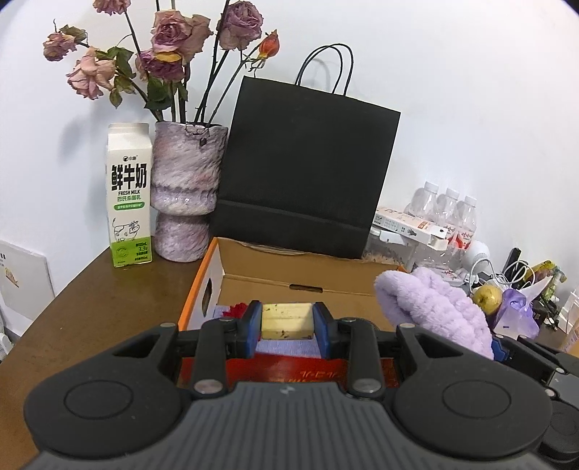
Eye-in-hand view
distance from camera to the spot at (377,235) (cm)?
Depth: 44.4 cm.

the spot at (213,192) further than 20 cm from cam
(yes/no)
yes

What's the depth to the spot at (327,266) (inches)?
Roughly 17.7 in.

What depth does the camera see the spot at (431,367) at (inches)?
It's about 2.4 in away.

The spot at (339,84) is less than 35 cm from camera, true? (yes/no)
no

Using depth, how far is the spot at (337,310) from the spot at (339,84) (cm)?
The distance is about 41.3 cm.

